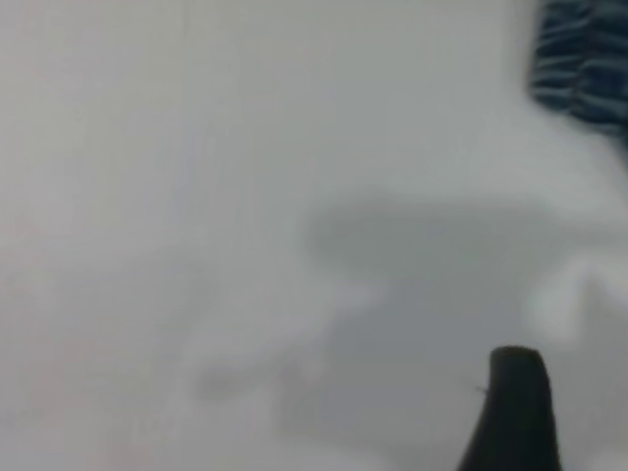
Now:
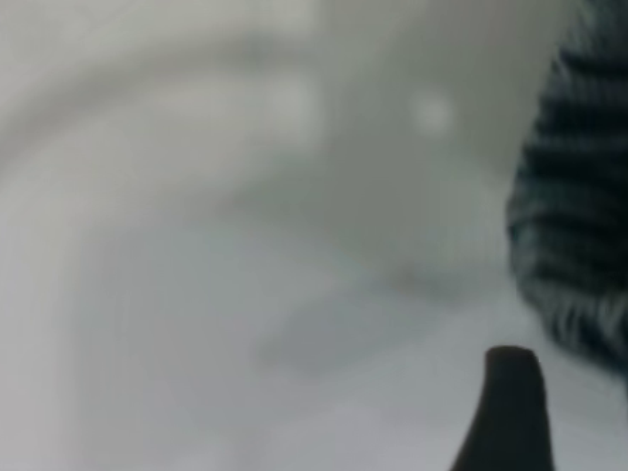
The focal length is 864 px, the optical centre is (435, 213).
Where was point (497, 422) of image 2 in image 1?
on the gripper
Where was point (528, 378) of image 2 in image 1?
on the gripper
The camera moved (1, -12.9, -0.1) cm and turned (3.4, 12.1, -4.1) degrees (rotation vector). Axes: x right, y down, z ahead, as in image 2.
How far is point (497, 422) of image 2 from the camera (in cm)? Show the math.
Match in image 1: it moves with the camera, so can't triangulate
Estimated depth ~ 10.2 cm
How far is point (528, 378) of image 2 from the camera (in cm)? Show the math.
Match in image 1: it moves with the camera, so can't triangulate
Estimated depth ~ 11.4 cm
